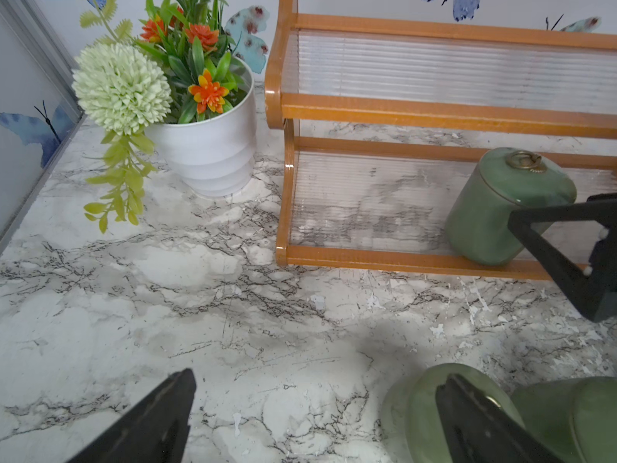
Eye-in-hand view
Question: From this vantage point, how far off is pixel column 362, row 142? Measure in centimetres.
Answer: roughly 38.1 centimetres

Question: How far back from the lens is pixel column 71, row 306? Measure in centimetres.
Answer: roughly 26.8 centimetres

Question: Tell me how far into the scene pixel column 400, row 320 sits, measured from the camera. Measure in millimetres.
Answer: roughly 267 millimetres

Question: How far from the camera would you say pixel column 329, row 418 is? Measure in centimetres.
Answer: roughly 22.3 centimetres

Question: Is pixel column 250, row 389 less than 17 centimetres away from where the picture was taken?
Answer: no

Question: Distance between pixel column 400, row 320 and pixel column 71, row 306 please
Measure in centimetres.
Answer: roughly 33.7 centimetres

